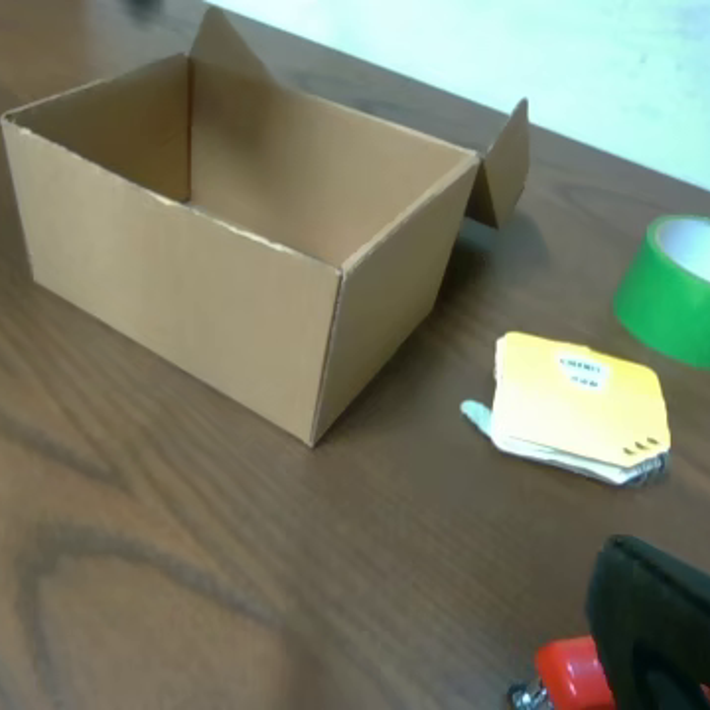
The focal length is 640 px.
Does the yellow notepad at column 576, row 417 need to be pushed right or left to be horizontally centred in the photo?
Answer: left
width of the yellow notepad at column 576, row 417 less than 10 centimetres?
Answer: yes
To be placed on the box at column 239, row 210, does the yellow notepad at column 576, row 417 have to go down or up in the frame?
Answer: up
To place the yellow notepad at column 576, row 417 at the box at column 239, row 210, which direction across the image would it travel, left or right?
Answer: left
